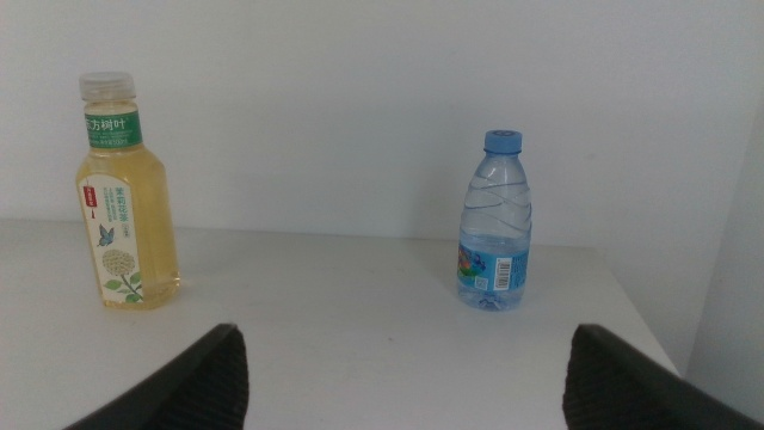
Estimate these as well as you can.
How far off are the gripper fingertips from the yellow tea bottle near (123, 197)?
around 0.396 meters

